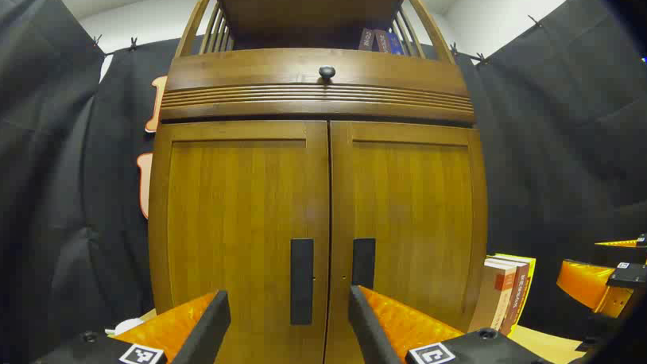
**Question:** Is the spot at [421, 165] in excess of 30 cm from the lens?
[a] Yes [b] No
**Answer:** [a]

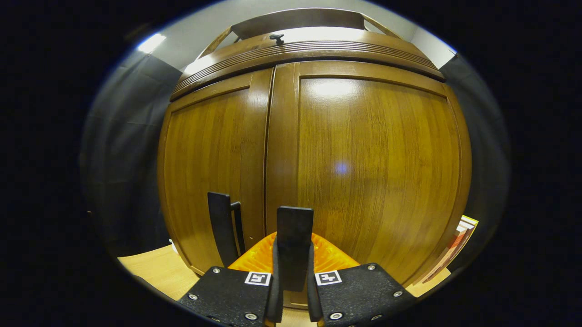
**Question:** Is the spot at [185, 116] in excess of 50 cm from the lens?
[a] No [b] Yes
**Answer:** [a]

